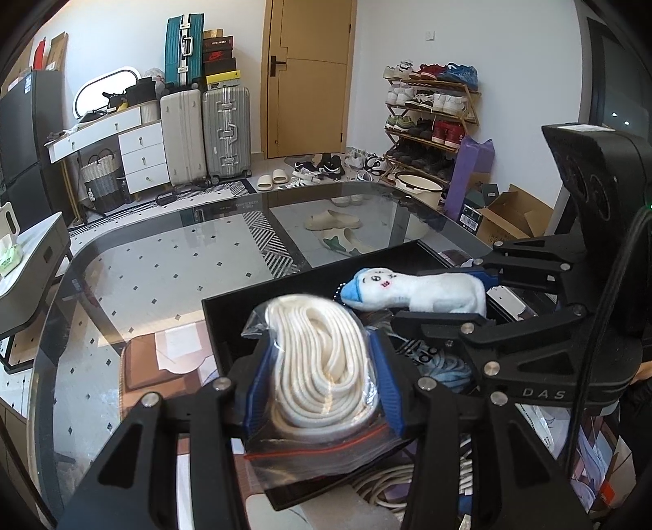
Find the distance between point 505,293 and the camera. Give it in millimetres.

267 millimetres

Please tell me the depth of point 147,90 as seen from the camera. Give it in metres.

1.054 metres

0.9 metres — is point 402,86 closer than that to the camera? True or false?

False

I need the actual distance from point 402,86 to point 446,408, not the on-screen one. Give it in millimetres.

1905 millimetres

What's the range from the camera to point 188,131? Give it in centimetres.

135.3 centimetres

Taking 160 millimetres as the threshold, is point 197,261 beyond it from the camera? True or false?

True

